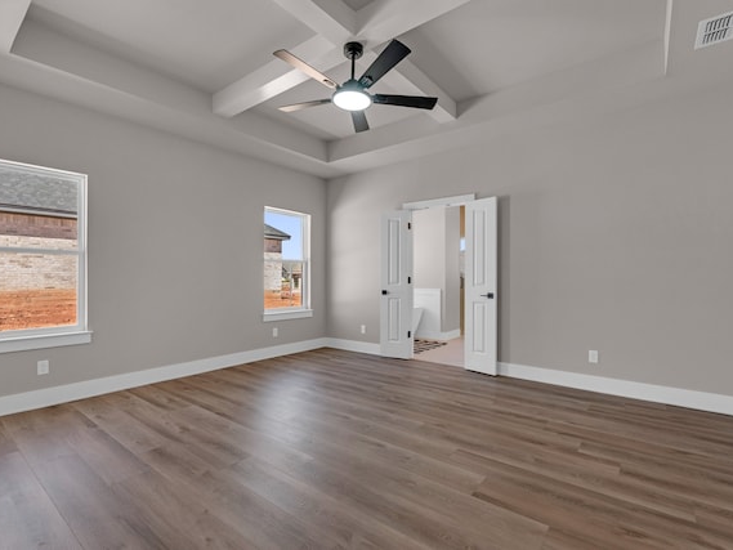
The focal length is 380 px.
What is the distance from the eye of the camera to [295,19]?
2.91m

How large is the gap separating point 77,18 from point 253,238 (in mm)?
2919

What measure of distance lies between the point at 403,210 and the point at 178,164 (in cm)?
303

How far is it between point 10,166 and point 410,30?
3.70 metres

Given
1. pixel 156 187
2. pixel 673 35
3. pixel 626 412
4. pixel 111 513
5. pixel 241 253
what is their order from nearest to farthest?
1. pixel 111 513
2. pixel 673 35
3. pixel 626 412
4. pixel 156 187
5. pixel 241 253

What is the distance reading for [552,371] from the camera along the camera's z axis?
429 centimetres

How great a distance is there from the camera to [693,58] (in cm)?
304

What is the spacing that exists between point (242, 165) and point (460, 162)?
2953 millimetres

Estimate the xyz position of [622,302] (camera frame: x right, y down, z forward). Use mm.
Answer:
(2612, 275, 3913)

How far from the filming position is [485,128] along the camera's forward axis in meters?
4.37

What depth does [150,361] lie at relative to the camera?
165 inches

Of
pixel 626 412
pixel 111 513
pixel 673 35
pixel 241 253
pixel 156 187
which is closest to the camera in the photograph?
pixel 111 513

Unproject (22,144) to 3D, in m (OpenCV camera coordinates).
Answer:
(-3.12, -1.18, 3.32)

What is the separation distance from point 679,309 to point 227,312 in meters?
5.00

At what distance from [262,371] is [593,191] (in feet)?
14.2

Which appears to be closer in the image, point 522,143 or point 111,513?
point 111,513

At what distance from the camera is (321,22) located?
2652mm

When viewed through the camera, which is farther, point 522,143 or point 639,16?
point 522,143

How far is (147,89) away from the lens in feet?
11.6

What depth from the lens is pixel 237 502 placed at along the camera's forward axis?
198 cm

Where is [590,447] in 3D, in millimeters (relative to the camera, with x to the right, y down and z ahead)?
(1576, 1216, 2696)

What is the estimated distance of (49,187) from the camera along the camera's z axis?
11.7ft

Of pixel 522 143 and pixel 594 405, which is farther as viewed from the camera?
pixel 522 143
